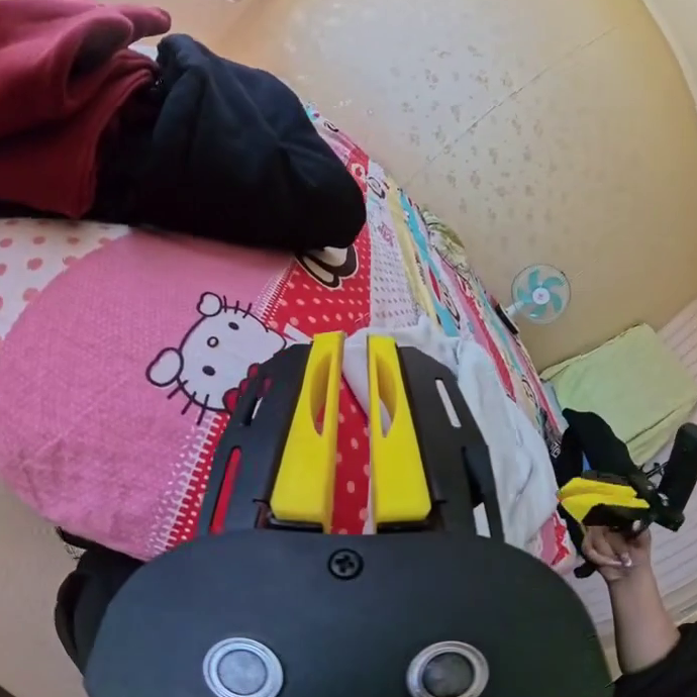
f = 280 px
Operator: Determine whether pixel x=600, y=262 is positioned at a distance of less than 3 meters from the camera.
(A) No
(B) Yes
Robot: (B) Yes
Operator: I need the actual distance from pixel x=330, y=168 to pixel x=184, y=464, not the on-screen one.
(A) 0.56 meters
(B) 0.29 meters
Robot: (B) 0.29 meters
Operator: Depth-wise, how much farther is pixel x=445, y=208 than pixel x=388, y=252?
(A) 0.91 meters
(B) 1.86 meters
(C) 0.44 meters
Robot: (A) 0.91 meters
Operator: What is the direct line distance between pixel x=445, y=208 and pixel x=224, y=141?
(A) 1.60 meters
(B) 0.73 meters
Robot: (A) 1.60 meters
Operator: Pixel x=478, y=166 — depth?
(A) 4.09 meters
(B) 7.29 meters
(C) 1.28 meters
(D) 2.29 meters
Robot: (C) 1.28 meters
Operator: How much distance separates the camera from pixel x=224, y=141?
(A) 0.35 meters
(B) 0.17 meters
Robot: (B) 0.17 meters
Operator: At what distance from the camera does pixel x=184, y=464 appear?
(A) 0.06 meters
(B) 0.12 meters
Robot: (B) 0.12 meters
